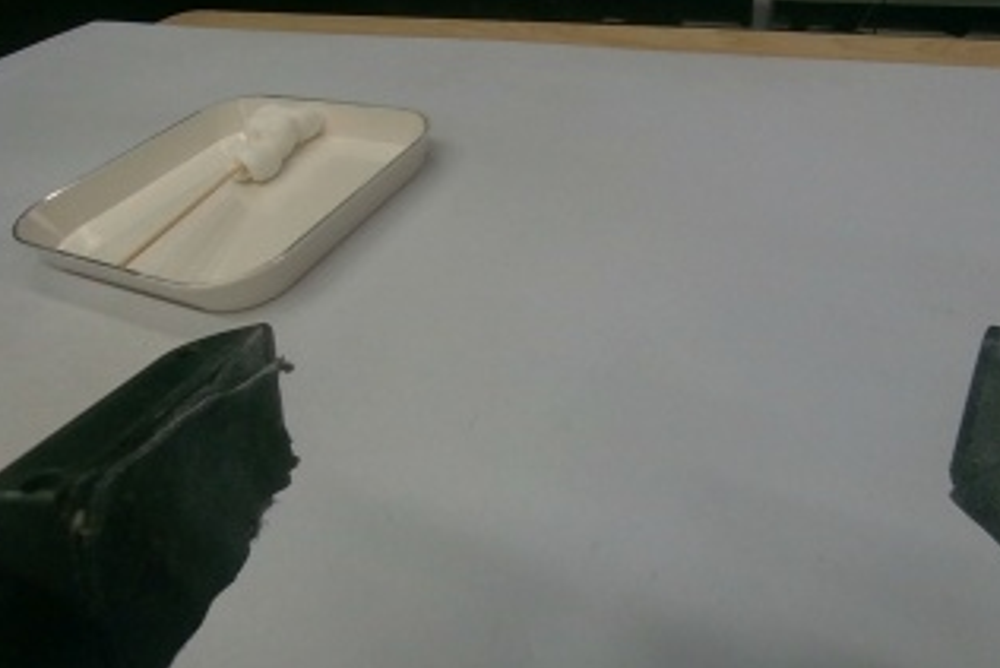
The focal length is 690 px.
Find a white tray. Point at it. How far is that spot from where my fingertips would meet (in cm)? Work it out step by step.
Where the fingertips would meet: pixel (600, 353), depth ≈ 11.2 cm
White tray: pixel (232, 254), depth ≈ 29.5 cm
Ahead = object depth - fingertip depth = 29.5 - 11.2 = 18.3 cm
Right of the fingertips ≈ -14.4 cm
Down from the fingertips ≈ -3.1 cm
Total distance = √(ahead² + right² + down²) = √(18.3² + (-14.4)² + (-3.1)²) = 23.5 cm
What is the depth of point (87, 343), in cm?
26.1
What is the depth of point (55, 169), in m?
0.386
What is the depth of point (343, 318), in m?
0.255
